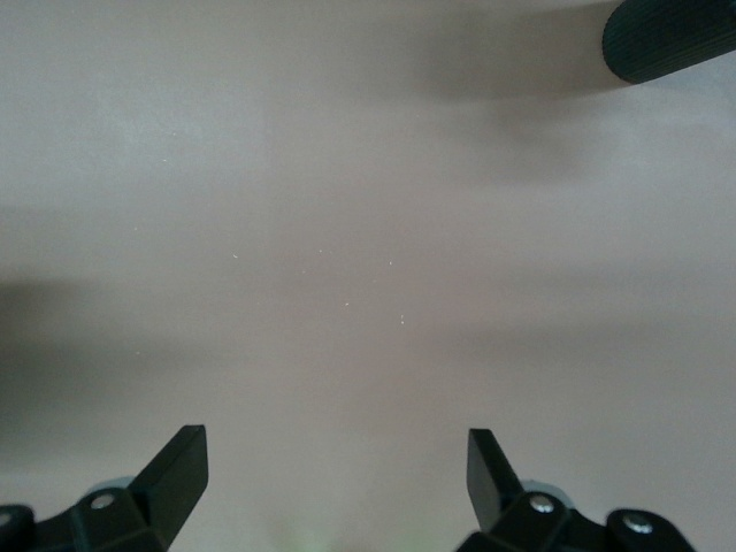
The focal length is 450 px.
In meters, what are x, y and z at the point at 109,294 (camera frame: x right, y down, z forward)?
(-0.346, 0.023, 0.586)

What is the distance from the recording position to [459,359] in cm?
60.5

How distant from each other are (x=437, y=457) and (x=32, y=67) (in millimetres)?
720

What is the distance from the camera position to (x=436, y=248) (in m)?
0.571

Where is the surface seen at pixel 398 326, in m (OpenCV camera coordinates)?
(0.037, 0.064, 0.595)

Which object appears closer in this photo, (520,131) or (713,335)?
(520,131)

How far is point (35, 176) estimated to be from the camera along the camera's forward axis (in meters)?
0.552

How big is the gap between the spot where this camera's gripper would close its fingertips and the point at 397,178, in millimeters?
431

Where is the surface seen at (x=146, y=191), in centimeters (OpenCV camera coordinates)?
(-28.2, -10.9, 55.6)

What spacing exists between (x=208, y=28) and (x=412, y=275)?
0.383m

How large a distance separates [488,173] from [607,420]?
1.277 feet

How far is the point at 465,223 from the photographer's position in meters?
0.564

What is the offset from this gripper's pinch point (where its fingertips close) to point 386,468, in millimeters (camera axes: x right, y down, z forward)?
(34, 217, 479)

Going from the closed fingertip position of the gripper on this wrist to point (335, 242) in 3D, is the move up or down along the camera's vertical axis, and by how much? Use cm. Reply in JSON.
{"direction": "up", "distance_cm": 10.5}

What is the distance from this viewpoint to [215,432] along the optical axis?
631mm

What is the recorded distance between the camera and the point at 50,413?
24.59 inches

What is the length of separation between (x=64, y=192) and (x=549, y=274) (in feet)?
2.058

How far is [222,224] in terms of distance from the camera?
0.565m

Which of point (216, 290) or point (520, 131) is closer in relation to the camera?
point (520, 131)

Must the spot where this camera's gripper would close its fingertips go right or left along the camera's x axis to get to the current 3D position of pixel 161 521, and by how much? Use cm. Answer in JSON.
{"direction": "left", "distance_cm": 4.6}

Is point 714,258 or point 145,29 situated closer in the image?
point 145,29

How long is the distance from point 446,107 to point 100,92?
41.7 cm

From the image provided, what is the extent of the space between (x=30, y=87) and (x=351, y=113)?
0.386 metres

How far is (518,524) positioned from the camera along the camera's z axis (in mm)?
98

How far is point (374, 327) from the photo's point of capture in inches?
23.41
